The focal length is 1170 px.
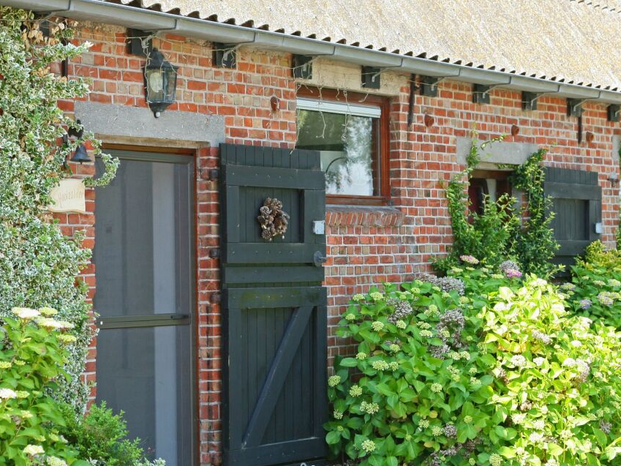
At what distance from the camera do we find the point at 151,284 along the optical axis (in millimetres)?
7932

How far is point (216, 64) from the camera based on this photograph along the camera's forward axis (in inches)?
319

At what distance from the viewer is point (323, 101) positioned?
913 centimetres

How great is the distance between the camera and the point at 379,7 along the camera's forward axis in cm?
946

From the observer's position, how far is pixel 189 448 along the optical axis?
8048 mm

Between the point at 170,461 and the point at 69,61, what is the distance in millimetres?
2786

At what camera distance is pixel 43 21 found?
6.92 meters

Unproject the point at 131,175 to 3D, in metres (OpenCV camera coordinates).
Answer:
(-1.20, -0.38, 7.79)

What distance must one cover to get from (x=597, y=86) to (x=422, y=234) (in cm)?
252

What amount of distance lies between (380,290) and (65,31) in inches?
136

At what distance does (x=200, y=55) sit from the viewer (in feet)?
26.3

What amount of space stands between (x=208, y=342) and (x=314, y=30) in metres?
2.35

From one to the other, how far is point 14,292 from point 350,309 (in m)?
2.87

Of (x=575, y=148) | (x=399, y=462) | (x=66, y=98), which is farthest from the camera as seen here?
(x=575, y=148)

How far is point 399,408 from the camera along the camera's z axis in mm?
8154

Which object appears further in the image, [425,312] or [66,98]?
[425,312]

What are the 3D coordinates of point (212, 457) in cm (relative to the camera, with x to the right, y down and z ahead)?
(-67, 153, 797)

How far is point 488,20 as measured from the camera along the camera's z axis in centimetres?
1071

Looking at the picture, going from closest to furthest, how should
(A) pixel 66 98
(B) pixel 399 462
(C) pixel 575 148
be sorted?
(A) pixel 66 98 < (B) pixel 399 462 < (C) pixel 575 148

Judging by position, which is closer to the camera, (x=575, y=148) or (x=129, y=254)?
(x=129, y=254)

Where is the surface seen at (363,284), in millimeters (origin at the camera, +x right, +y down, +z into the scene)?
(417, 406, 9248)

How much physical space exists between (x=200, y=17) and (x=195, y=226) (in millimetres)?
1474
